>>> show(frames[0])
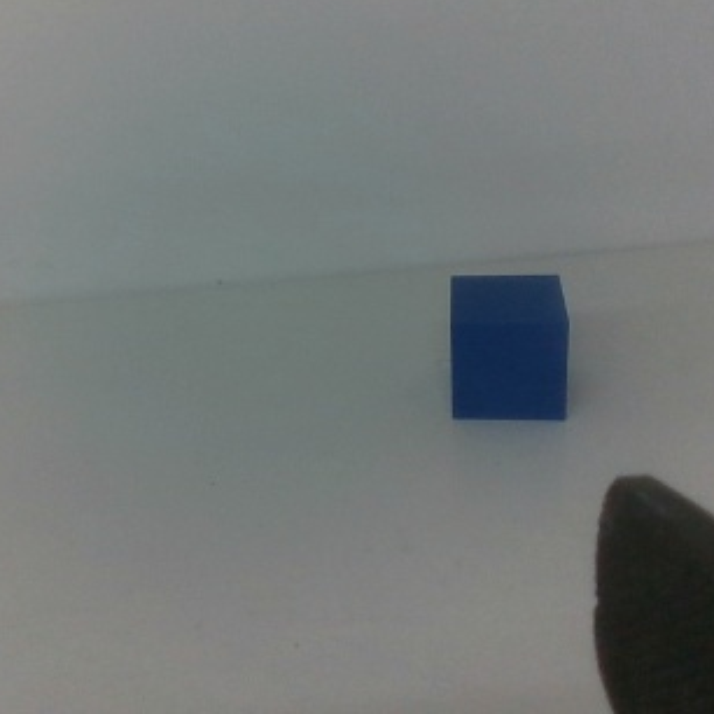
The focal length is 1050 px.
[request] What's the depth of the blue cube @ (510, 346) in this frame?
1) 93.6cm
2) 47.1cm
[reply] 2
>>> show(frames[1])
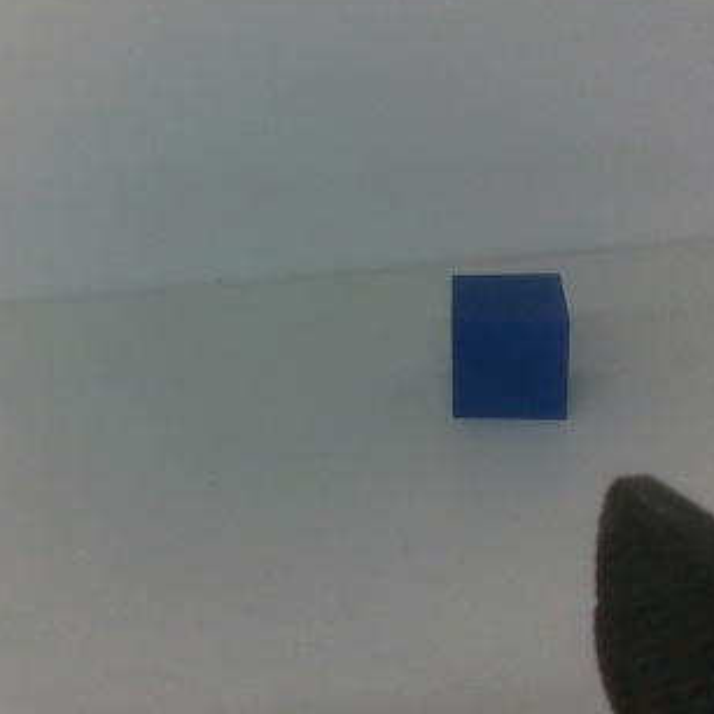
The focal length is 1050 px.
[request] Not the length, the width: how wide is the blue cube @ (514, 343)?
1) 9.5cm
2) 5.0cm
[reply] 2
